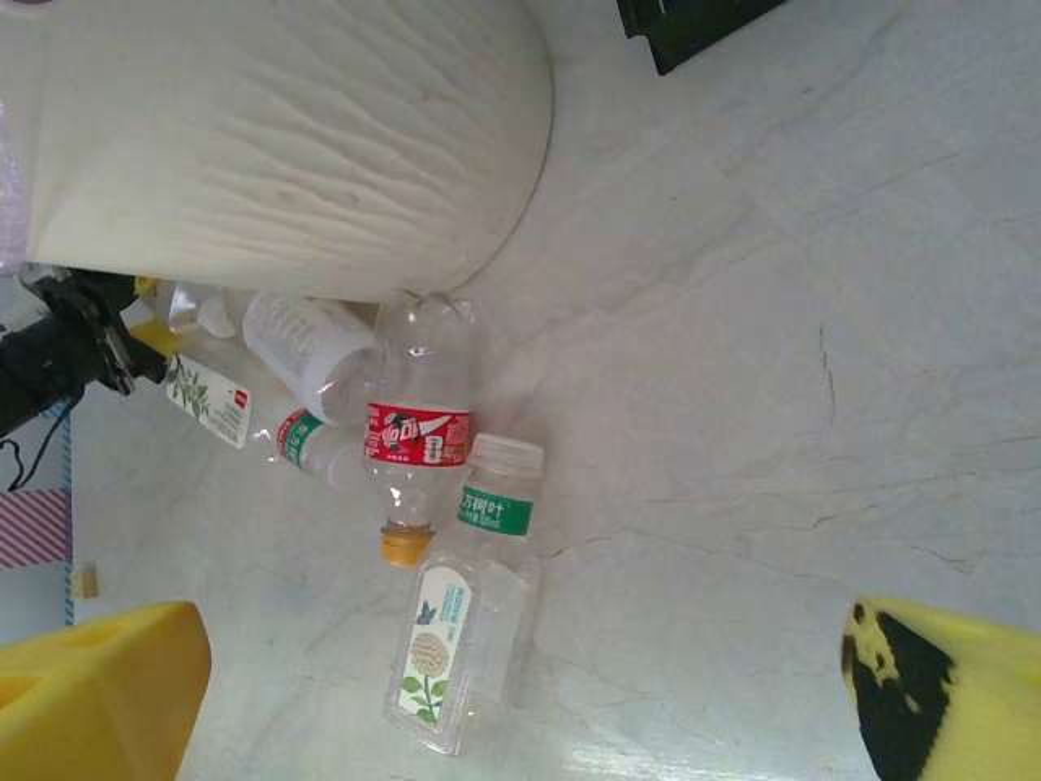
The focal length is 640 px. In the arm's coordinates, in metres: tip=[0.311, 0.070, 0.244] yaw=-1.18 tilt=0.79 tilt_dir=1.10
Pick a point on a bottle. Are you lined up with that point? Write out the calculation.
Bottle: at (464, 643)
Spot straight below the gripper: (808, 518)
Offset right in the picture ≈ -0.155 m
Offset up in the picture ≈ -0.064 m
Picture right, in the arm's axes = (cos(yaw), sin(yaw)) = (cos(-1.18), sin(-1.18)) = (0.381, -0.925)
Picture up, in the arm's axes = (-sin(yaw), cos(yaw)) = (0.925, 0.381)
Move = offset right · picture right + offset up · picture up = -0.155 · (0.381, -0.925) + (-0.064) · (0.925, 0.381) = (-0.118, 0.119) m
Goal = tip + move = (0.311, 0.070) + (-0.118, 0.119) = (0.193, 0.189) m
Length of the move = √((-0.118)² + 0.119²) = 0.168 m
Lined up (within 0.02 m)? 0.168 ≥ 0.02, so no
